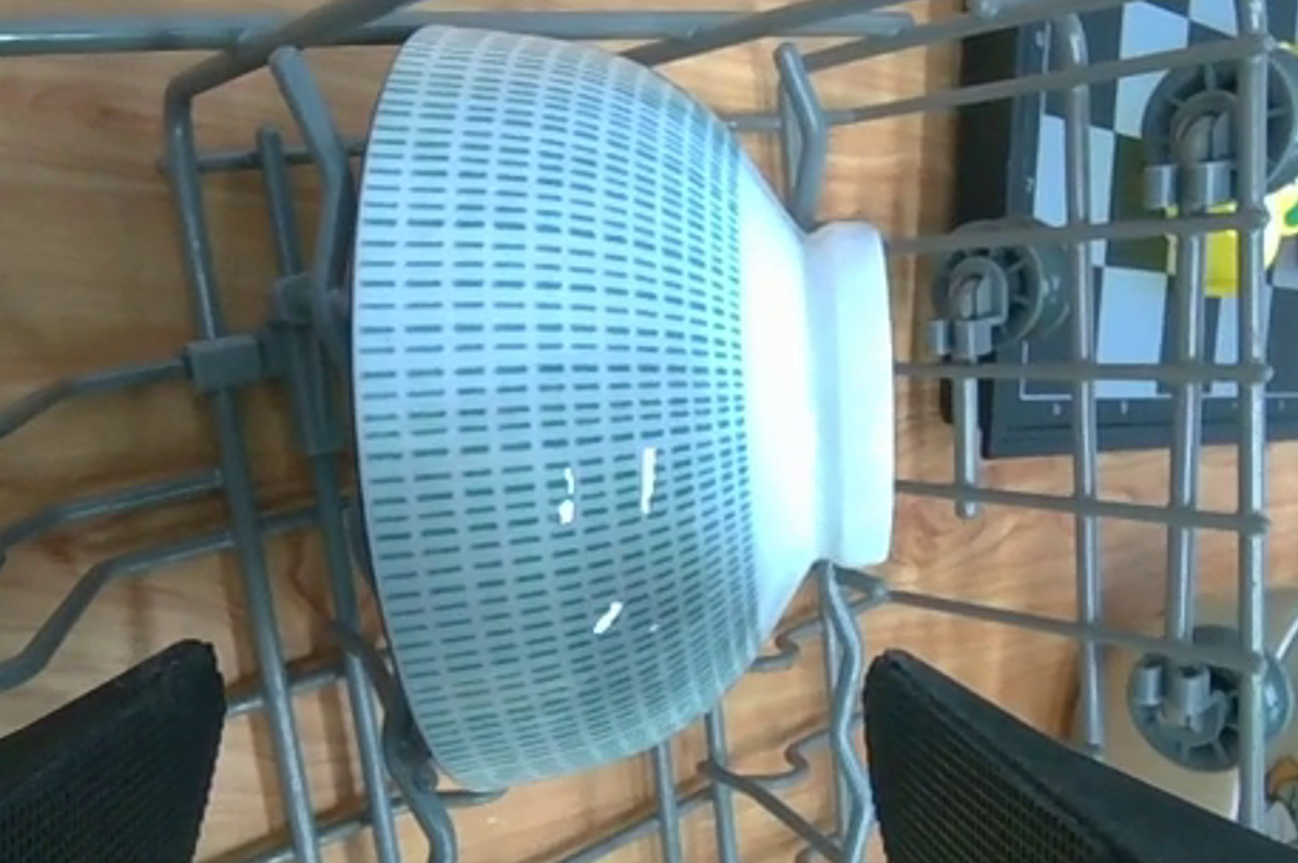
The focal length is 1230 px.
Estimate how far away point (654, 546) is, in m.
0.144
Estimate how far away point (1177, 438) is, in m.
0.244
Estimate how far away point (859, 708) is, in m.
0.310
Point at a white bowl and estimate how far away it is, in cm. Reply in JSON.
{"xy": [623, 401], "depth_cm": 13.8}
